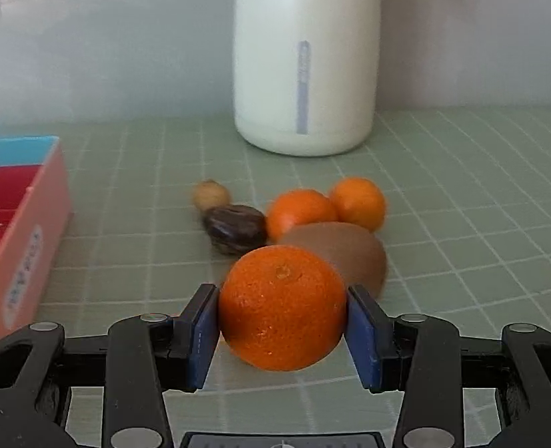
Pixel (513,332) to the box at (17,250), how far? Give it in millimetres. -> around 219 mm
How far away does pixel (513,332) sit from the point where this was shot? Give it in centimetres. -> around 9.4 cm
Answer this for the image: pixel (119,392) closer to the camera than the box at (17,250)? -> yep
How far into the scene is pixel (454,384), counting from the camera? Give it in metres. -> around 0.077 m
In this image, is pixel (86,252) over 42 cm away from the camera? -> nope
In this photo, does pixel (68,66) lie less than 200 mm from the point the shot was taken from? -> nope
